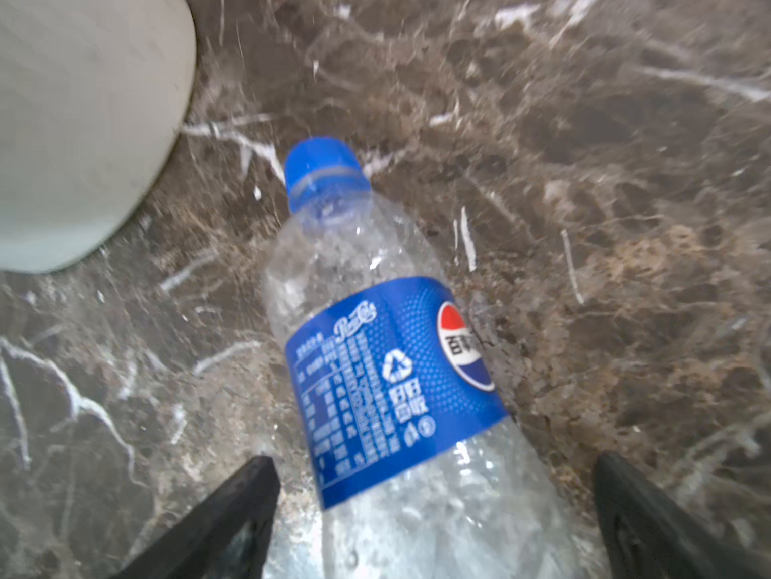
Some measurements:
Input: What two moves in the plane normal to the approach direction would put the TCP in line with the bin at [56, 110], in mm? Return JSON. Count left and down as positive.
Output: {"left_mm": 177, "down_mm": -82}
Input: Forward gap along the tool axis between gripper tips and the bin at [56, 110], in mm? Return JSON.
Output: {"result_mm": 117}
